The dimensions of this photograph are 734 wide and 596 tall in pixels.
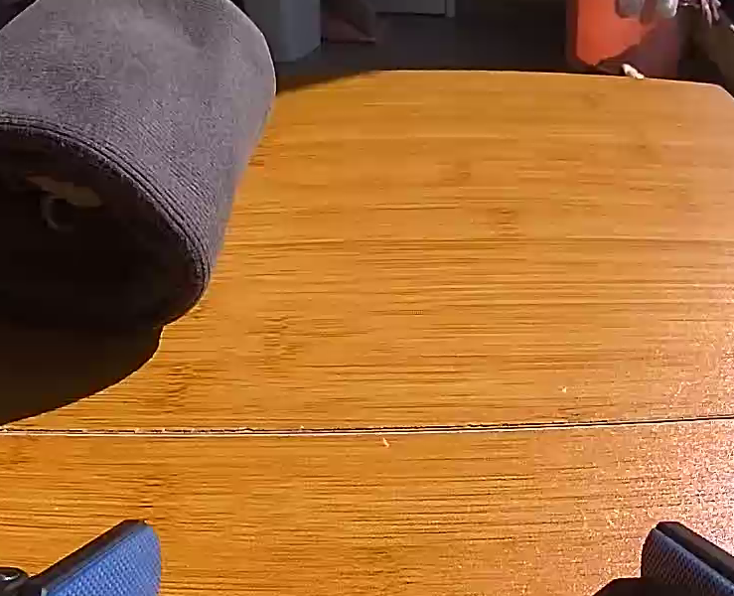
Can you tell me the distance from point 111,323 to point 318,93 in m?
0.203

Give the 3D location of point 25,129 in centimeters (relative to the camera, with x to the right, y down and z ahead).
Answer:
(-8.7, -4.4, 17.2)

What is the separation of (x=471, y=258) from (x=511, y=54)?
195.0cm

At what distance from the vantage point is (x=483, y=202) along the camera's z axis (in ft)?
0.907

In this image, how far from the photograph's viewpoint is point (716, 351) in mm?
204

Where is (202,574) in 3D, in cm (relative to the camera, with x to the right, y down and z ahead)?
(-3.6, 5.9, 14.9)

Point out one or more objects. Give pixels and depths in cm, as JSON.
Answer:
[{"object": "orange tub", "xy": [621, 12], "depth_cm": 172.6}]

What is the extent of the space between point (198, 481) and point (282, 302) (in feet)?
0.237

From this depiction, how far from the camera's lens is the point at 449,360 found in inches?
8.02

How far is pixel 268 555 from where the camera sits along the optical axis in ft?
0.502

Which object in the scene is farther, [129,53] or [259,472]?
[129,53]

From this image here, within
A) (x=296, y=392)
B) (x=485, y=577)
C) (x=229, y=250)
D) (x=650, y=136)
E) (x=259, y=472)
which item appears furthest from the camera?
(x=650, y=136)

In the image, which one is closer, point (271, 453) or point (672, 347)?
point (271, 453)

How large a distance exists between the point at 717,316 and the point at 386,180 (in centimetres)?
13.8

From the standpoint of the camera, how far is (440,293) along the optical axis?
229 mm

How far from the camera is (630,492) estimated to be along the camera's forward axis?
16.3cm

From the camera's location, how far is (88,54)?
20.4 cm

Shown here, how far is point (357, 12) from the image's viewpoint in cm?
214.8
